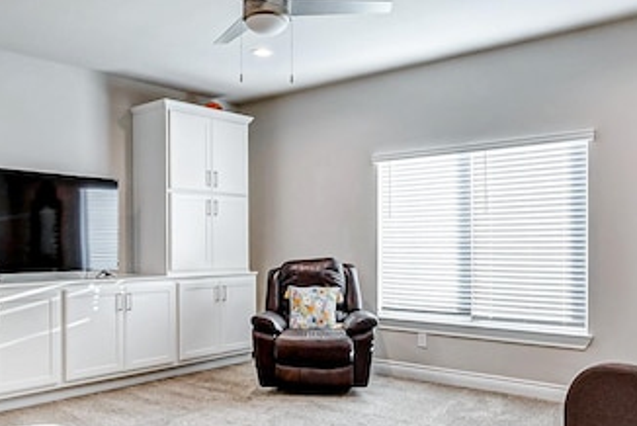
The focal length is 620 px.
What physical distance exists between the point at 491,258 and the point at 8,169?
12.6ft

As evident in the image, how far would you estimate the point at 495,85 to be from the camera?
4918 millimetres

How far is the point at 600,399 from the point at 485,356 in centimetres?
321

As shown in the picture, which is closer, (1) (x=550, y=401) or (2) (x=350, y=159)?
(1) (x=550, y=401)

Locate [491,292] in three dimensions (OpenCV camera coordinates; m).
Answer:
(1.38, 0.64, 4.92)

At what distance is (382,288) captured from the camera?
5550 millimetres

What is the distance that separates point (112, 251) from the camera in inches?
203

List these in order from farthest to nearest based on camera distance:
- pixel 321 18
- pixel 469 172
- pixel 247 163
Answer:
pixel 247 163
pixel 469 172
pixel 321 18

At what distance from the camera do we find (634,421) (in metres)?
1.67

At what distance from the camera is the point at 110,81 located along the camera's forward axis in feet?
18.4

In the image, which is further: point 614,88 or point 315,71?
point 315,71

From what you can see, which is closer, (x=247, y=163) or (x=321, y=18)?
(x=321, y=18)

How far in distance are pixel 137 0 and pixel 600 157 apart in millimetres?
3279

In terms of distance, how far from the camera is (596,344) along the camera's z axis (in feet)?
14.2

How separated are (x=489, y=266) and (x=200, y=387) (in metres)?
2.52

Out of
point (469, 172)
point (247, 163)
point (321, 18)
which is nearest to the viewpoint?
point (321, 18)

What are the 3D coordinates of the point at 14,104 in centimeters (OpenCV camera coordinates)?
(-240, -85, 488)

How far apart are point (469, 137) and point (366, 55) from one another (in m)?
1.06

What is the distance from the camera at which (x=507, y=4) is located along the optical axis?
402 cm

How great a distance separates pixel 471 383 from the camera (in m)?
4.85

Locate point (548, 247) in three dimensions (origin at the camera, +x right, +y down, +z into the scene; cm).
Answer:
(171, 26, 463)

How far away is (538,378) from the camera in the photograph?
15.0 feet

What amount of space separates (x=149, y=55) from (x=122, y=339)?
2289 millimetres
